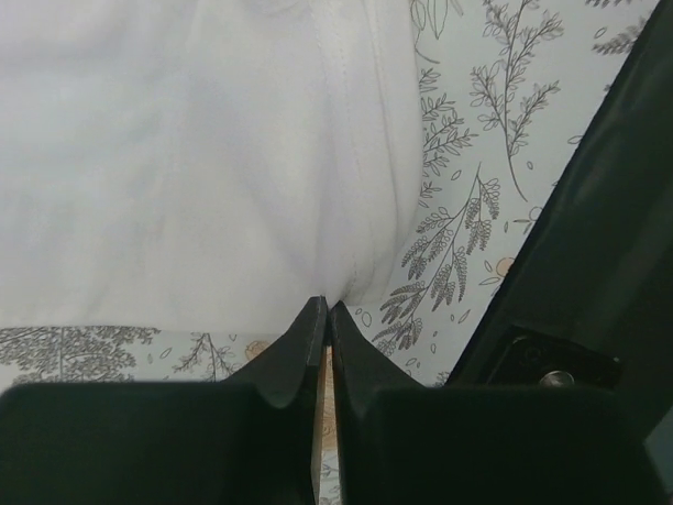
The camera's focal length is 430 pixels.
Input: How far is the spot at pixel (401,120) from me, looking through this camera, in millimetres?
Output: 173 millimetres
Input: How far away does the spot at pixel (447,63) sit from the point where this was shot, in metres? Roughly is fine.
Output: 0.18 metres
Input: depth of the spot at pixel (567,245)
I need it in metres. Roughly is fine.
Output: 0.21 metres
